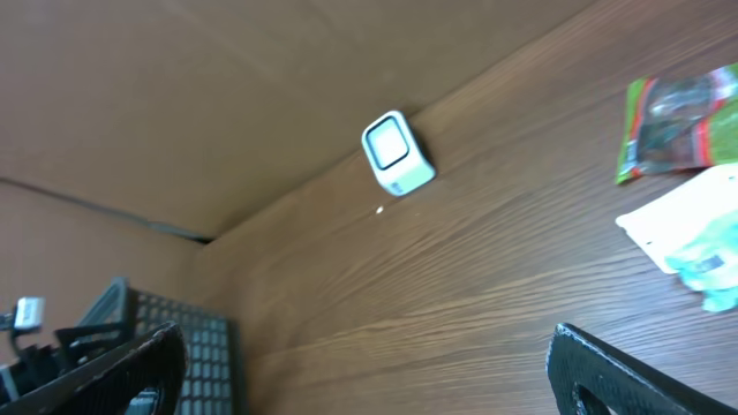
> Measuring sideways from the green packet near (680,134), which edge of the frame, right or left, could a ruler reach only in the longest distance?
left
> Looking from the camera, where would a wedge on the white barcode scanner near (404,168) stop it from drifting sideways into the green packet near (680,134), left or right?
right
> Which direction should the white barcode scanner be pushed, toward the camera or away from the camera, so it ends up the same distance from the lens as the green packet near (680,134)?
toward the camera
